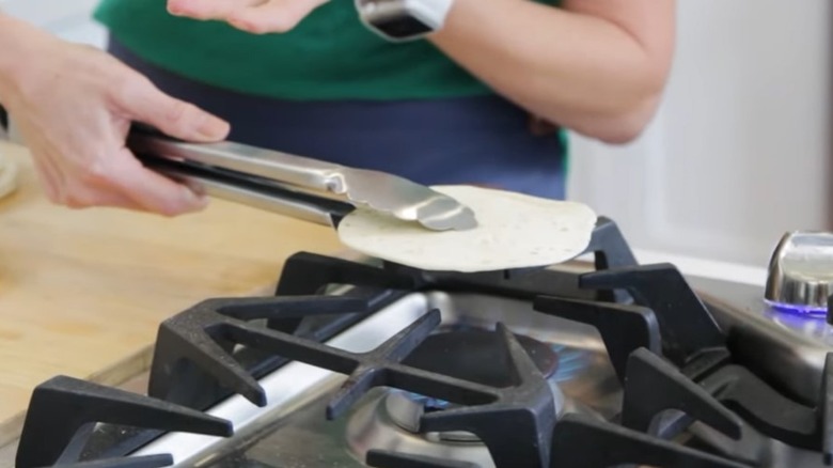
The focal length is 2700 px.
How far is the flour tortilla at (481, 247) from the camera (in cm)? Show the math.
Opposite edges: (336, 228), (595, 228)
Real span ≈ 13.7 cm
Span in the image = 595 − 336 = 259 px
Distance from the camera = focal length × real span ÷ span in the image = 2700 × 13.7 ÷ 259 = 142.8 cm
